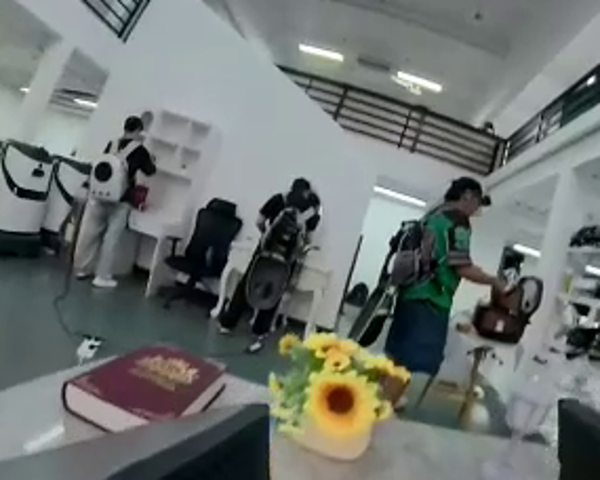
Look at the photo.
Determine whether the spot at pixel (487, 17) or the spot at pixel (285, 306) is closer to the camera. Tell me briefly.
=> That would be the spot at pixel (285, 306).
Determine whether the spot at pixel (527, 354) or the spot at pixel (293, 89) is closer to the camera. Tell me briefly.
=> That would be the spot at pixel (527, 354).
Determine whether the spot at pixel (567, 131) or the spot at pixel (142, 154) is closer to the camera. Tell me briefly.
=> That would be the spot at pixel (567, 131).
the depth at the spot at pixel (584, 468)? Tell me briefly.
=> 0.04 m from the camera.
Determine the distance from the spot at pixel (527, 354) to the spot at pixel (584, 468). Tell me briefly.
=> That's roughly 2.71 m.
